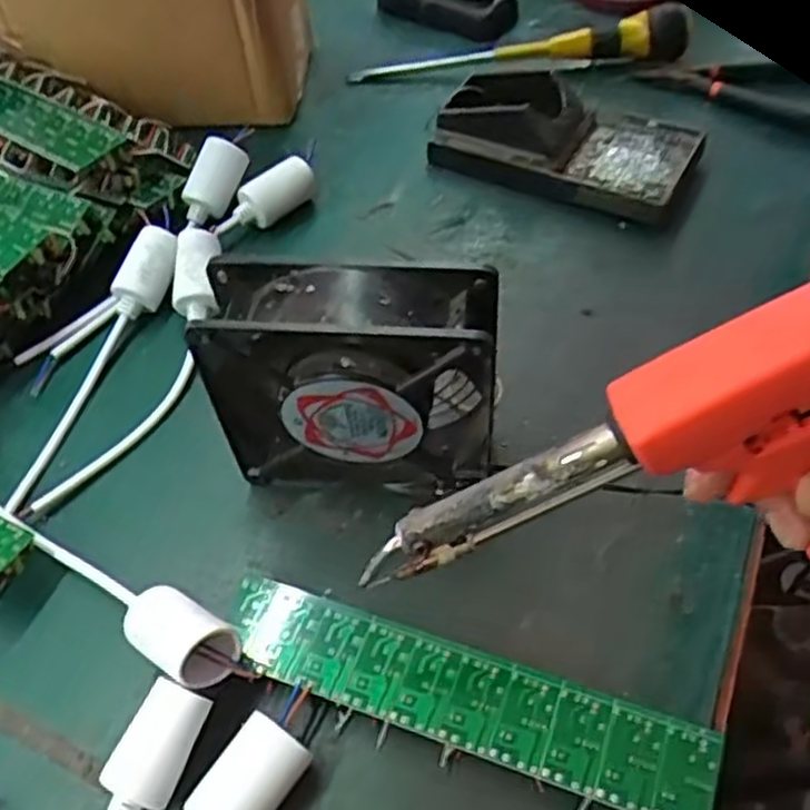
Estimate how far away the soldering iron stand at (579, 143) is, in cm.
51.5
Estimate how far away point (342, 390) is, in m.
0.341
